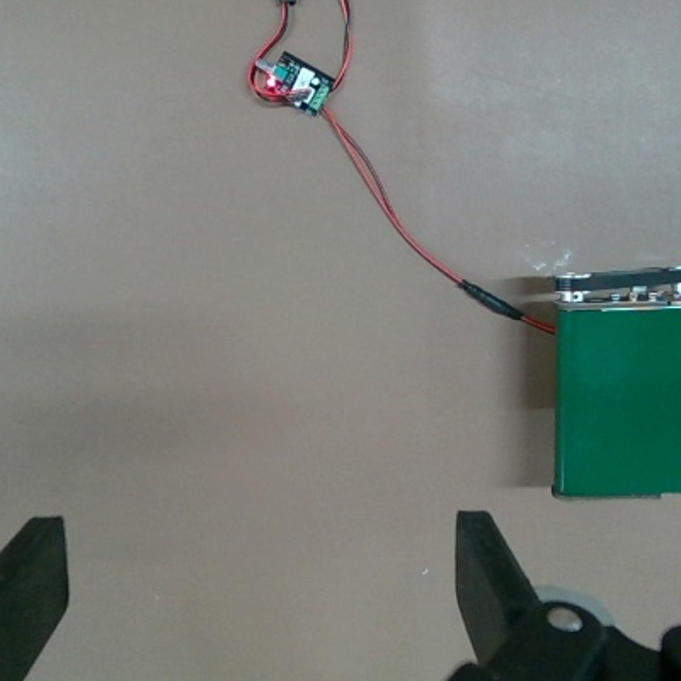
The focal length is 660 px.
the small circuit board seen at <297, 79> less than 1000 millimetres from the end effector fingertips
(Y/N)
Y
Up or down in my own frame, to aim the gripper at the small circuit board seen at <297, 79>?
up
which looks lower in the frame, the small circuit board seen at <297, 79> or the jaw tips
the jaw tips
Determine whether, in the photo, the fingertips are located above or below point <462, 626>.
above
